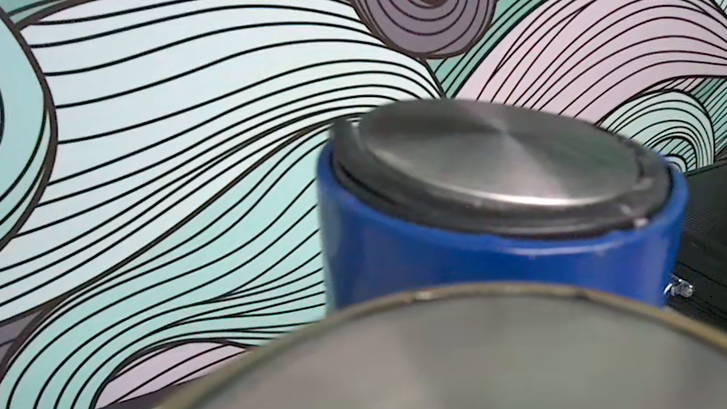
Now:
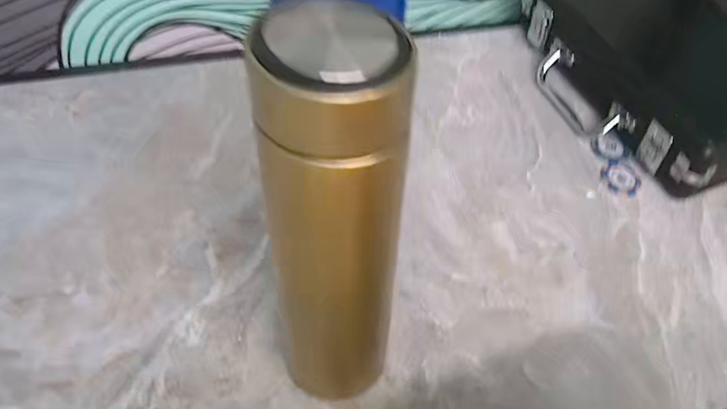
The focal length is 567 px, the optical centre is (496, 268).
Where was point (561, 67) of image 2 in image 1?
[680, 300]
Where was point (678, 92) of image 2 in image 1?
out of view
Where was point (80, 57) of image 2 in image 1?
out of view
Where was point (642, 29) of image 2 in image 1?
out of view
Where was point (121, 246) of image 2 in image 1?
out of view
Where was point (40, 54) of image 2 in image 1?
out of view
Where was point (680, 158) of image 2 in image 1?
out of view
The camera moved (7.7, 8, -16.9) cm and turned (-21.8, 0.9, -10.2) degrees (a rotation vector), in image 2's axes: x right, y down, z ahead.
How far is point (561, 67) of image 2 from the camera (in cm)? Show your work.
In image 1: (680, 300)
Lens distortion: small, but non-square pixels can throw off triangulation
Depth by eye ≈ 63.2 cm
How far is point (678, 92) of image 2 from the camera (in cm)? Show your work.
In image 1: out of view, so can't triangulate
Depth by eye ≈ 54.5 cm
